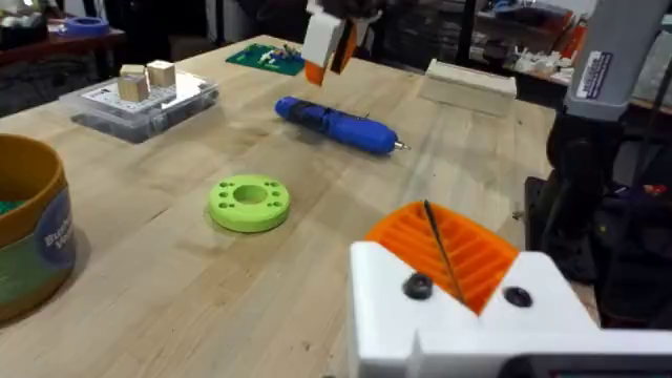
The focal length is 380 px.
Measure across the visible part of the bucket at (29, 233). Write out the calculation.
True size: about 13.1 cm
Edge pixels: (38, 141), (38, 306)
Size in the image = 306 - 141 = 165 px
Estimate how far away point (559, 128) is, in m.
0.406
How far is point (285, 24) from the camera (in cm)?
178.7
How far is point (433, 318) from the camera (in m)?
0.100
